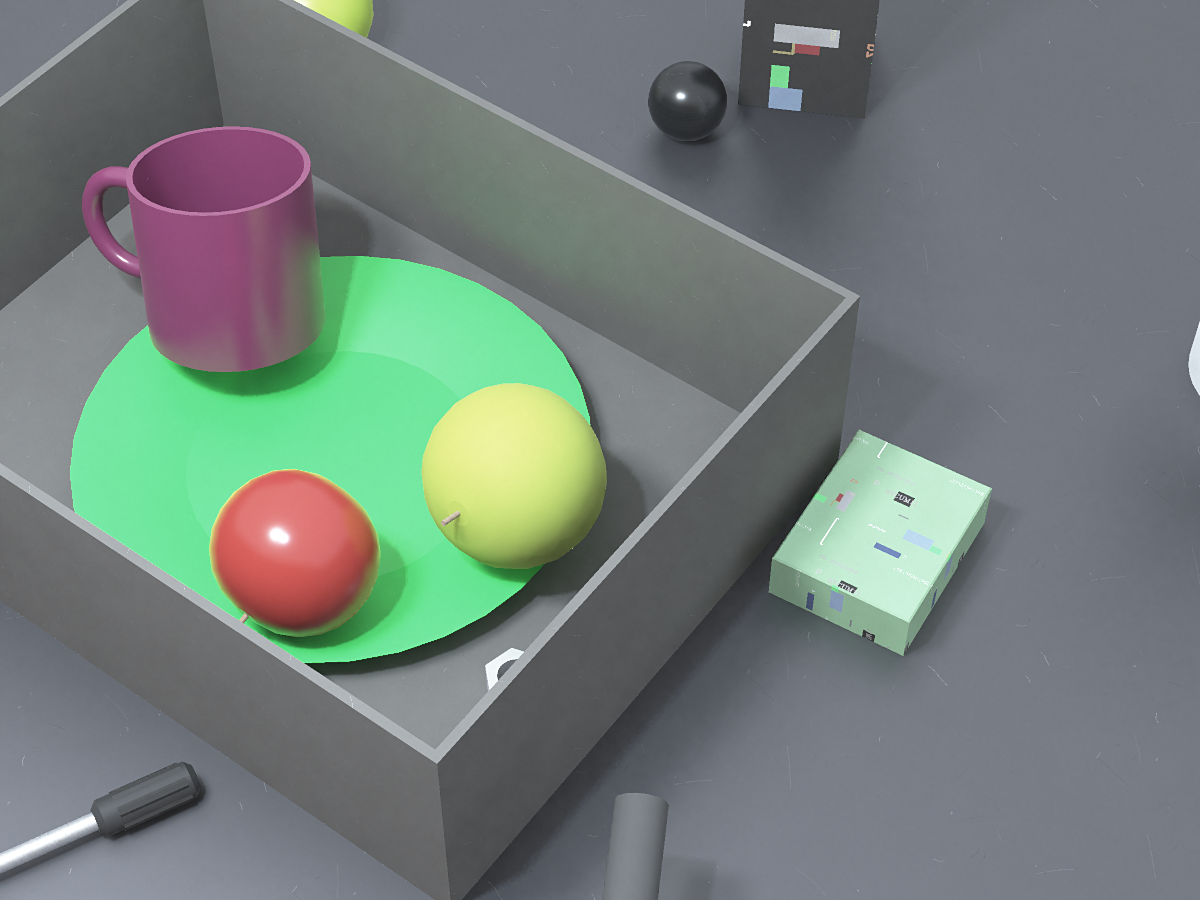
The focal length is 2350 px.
Question: Judging by depth only, is the mug located at (225, 260) nearer to the viewer than the ball located at (687, 101)? Reply YES or NO.
Answer: YES

Question: What distance separates the box located at (879, 541) from the camera?
Answer: The range from the camera to the box located at (879, 541) is 42.3 in.

Question: Camera-to-screwdriver located at (115, 812) range?
Answer: The distance between the lens and the screwdriver located at (115, 812) is 39.4 in.

Question: How far does the spot at (169, 577) lie from the point of view of this shot?
Answer: From the lens, the spot at (169, 577) is about 37.4 in away.

Question: Give the depth of the spot at (317, 685) relative to the camera.
Answer: The camera sees the spot at (317, 685) at a depth of 36.1 in.

Question: How far away from the viewer does the spot at (293, 507) sit?
Answer: In camera coordinates, the spot at (293, 507) has a depth of 39.8 in.

Question: How far does the spot at (79, 757) lie from the point of view of this shot?
Answer: The distance from the camera to the spot at (79, 757) is 40.8 in.

